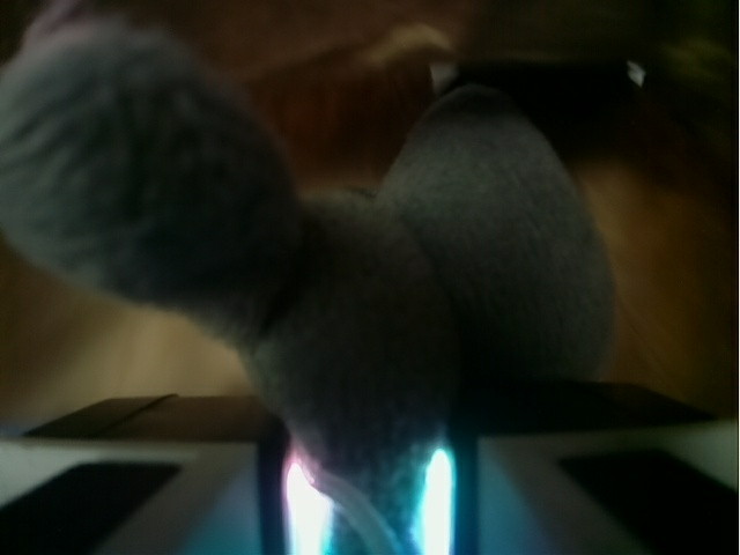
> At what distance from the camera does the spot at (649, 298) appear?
3.5 in
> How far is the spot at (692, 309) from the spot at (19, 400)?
6.8 in
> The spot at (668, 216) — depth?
3.4 in
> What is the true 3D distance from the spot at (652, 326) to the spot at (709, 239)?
1.0 in
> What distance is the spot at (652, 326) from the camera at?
3.5 in
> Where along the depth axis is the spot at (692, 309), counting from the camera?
3.5 in
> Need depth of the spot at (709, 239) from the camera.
3.2 in
